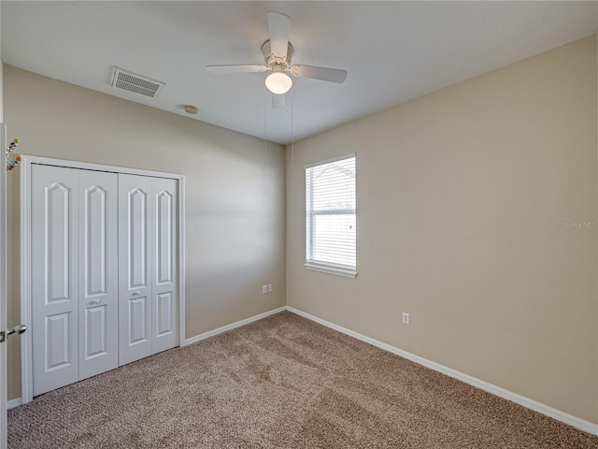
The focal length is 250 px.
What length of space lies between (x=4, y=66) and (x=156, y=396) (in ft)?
9.57

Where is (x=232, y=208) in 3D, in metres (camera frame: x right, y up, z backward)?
(-0.91, 0.22, -3.43)

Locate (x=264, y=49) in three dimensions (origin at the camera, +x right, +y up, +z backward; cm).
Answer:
(-24, 125, -179)

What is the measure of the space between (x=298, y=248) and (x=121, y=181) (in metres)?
2.38

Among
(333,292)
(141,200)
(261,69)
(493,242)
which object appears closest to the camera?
(261,69)

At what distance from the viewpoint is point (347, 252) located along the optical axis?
3.27 metres

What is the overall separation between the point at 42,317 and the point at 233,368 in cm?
169

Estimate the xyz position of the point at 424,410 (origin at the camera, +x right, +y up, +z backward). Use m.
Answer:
(0.97, -1.44, -1.94)

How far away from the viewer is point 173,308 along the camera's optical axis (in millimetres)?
2896

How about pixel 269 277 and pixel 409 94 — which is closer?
pixel 409 94

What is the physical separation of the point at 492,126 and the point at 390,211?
1147 mm

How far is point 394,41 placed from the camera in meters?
1.75

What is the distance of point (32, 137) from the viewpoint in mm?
2092

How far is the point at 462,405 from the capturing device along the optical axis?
1.99m

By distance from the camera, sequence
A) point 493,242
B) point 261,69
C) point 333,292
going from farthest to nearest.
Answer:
point 333,292
point 493,242
point 261,69

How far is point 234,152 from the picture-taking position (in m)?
3.45

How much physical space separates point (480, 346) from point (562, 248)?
40.1 inches

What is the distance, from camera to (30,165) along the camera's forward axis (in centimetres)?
206

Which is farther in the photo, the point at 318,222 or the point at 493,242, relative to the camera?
the point at 318,222

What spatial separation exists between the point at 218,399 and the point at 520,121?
10.9ft

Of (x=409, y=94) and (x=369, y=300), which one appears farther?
(x=369, y=300)

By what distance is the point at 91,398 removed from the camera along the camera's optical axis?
2.09m

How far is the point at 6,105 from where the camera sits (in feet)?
6.55
